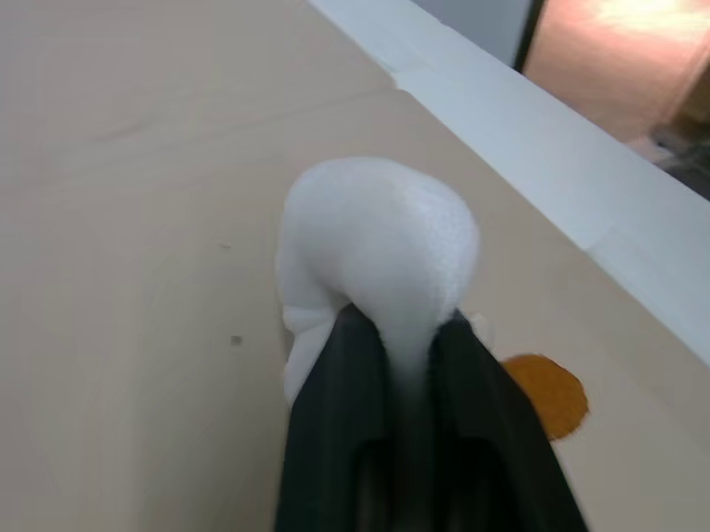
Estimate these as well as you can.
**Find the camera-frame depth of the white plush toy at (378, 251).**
76 mm.

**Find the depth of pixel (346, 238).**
83 mm.

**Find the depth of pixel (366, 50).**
316 mm.

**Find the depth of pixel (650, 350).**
161 mm.

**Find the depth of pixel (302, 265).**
103 mm.

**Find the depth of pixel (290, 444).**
60 mm.

